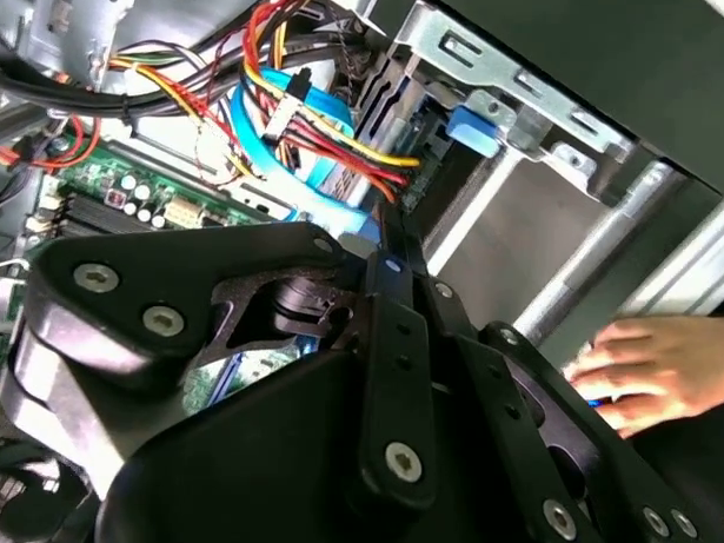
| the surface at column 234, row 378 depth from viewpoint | 37.8 centimetres |
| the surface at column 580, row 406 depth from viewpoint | 10.5 centimetres |
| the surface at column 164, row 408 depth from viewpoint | 7.3 centimetres |
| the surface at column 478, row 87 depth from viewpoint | 14.1 centimetres |
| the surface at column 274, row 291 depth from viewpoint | 11.2 centimetres |
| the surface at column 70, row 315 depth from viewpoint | 6.8 centimetres |
